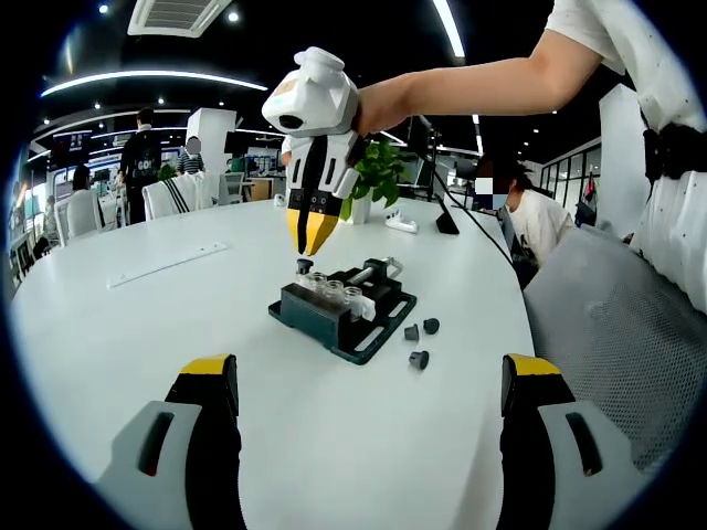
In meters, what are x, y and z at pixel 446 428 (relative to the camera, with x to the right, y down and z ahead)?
(0.056, 0.115, 0.117)

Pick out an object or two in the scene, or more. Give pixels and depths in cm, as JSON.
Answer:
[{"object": "end vial", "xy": [309, 283], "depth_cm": 21.7}]

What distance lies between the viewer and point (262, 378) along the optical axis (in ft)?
0.487

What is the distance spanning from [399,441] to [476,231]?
0.794 meters

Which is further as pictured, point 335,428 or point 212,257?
point 212,257

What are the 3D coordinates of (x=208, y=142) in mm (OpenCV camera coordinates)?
(-2940, -2198, 3269)

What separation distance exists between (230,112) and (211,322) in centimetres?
504.9

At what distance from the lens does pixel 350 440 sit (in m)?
0.110

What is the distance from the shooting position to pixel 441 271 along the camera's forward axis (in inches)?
15.17

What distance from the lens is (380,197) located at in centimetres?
69.6

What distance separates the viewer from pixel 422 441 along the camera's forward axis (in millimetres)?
110

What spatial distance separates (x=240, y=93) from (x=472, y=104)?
4.500 meters

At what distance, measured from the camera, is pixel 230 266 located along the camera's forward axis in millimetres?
329

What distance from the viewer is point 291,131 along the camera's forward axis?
190 mm

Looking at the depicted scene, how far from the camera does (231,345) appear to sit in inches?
6.90

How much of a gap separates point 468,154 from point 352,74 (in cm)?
296.3

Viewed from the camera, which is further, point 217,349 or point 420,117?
point 420,117

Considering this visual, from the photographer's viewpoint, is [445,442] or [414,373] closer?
[445,442]
